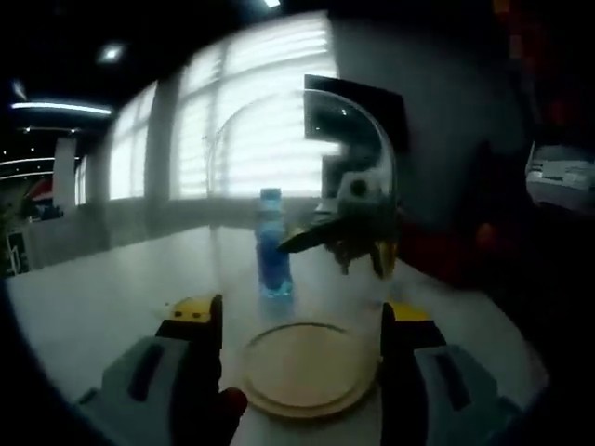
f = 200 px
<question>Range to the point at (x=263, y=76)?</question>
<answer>Its depth is about 52 inches.</answer>
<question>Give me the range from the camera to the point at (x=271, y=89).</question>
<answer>52 inches, roughly.</answer>
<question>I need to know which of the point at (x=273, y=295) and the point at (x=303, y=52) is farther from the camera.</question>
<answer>The more distant is the point at (x=303, y=52).</answer>
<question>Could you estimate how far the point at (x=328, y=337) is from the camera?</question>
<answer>9 inches from the camera.</answer>
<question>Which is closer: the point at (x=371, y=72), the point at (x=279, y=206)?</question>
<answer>The point at (x=279, y=206), by the look of it.</answer>
